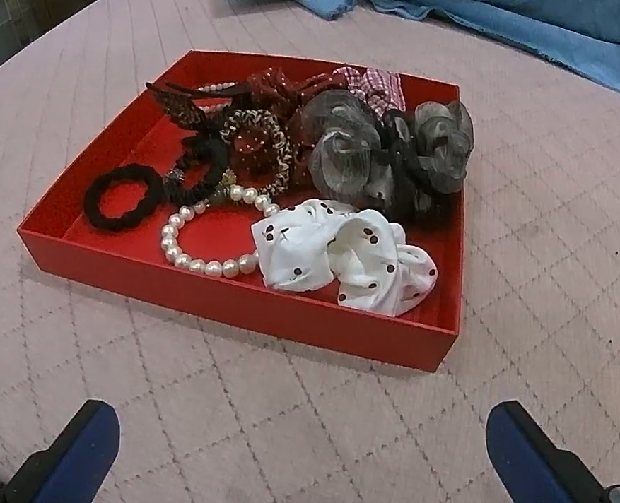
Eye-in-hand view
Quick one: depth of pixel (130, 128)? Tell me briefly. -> Depth: 294 mm.
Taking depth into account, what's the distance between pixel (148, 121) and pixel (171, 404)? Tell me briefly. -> Roughly 226 mm.
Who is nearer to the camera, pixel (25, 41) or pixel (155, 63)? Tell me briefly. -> Pixel (155, 63) is closer to the camera.
